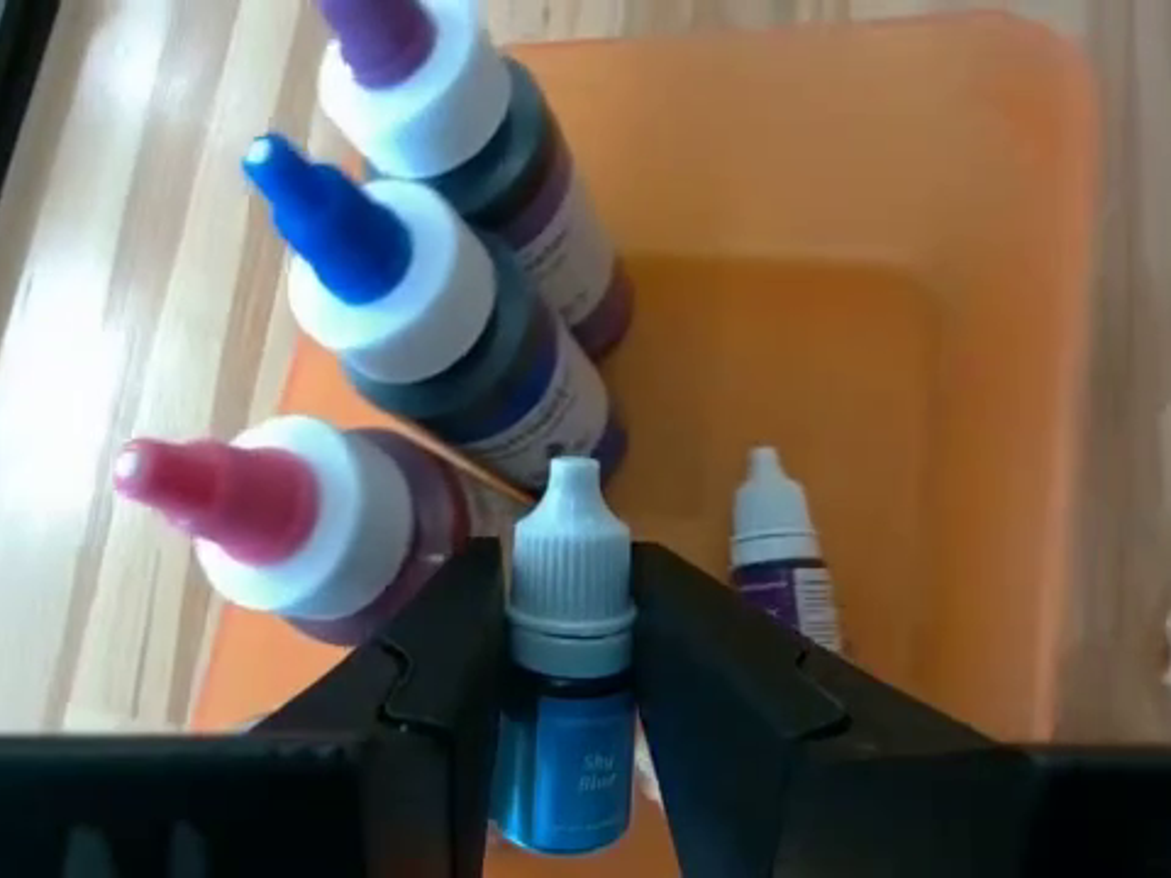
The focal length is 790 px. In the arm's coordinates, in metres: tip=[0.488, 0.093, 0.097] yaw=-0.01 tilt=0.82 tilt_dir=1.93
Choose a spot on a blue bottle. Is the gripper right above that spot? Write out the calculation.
Blue bottle: at (572, 659)
Going straight down, the gripper lands at: (581, 584)
Gap right in the image ≈ 0.003 m
Gap up in the image ≈ -0.012 m
Image right, in the arm's axes = (cos(yaw), sin(yaw)) = (cos(-0.01), sin(-0.01)) = (1.000, -0.010)
Image up, in the arm's axes = (-sin(yaw), cos(yaw)) = (0.010, 1.000)
Move = gap right × image right + gap up × image up = 0.003 × (1.000, -0.010) + (-0.012) × (0.010, 1.000) = (0.003, -0.012) m
Goal = tip + move = (0.488, 0.093) + (0.003, -0.012) = (0.491, 0.081) m
Distance to move = √(0.003² + (-0.012)²) = 0.012 m
Lined up (within 0.02 m)? 0.012 < 0.02, so yes
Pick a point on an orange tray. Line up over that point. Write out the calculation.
Orange tray: at (991, 367)
Going straight down, the gripper lands at: (581, 584)
Gap right in the image ≈ 0.073 m
Gap up in the image ≈ 0.058 m
Image right, in the arm's axes = (cos(yaw), sin(yaw)) = (cos(-0.01), sin(-0.01)) = (1.000, -0.010)
Image up, in the arm's axes = (-sin(yaw), cos(yaw)) = (0.010, 1.000)
Move = gap right × image right + gap up × image up = 0.073 × (1.000, -0.010) + 0.058 × (0.010, 1.000) = (0.074, 0.057) m
Goal = tip + move = (0.488, 0.093) + (0.074, 0.057) = (0.562, 0.150) m
Distance to move = √(0.074² + 0.057²) = 0.093 m
Lined up before the move (within 0.02 m)? 0.093 ≥ 0.02, so no
